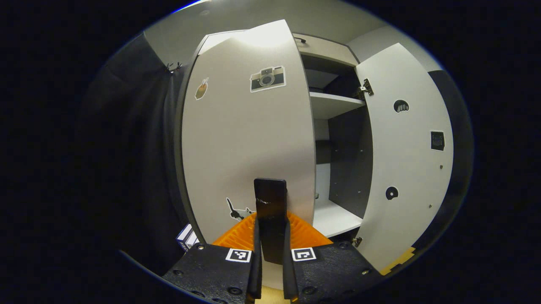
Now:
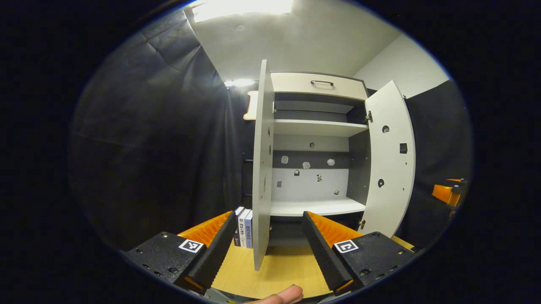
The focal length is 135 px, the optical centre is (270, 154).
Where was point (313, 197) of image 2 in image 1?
hidden
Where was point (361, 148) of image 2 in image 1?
[350, 135]
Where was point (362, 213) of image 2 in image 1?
[358, 229]
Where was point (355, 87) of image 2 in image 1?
[338, 49]
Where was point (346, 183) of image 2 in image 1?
[328, 183]
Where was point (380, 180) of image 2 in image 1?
[391, 188]
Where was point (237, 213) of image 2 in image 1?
[183, 236]
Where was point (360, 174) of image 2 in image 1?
[350, 172]
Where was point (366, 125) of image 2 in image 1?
[360, 100]
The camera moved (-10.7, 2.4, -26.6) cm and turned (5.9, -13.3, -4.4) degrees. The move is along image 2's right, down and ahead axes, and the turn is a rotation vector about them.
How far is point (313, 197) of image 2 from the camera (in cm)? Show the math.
Same point in image 1: hidden, so can't triangulate
Depth by eye ≈ 80.3 cm
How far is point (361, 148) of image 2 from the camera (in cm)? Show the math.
Same point in image 1: (350, 135)
Lens distortion: too large to triangulate
Depth by eye ≈ 62.0 cm
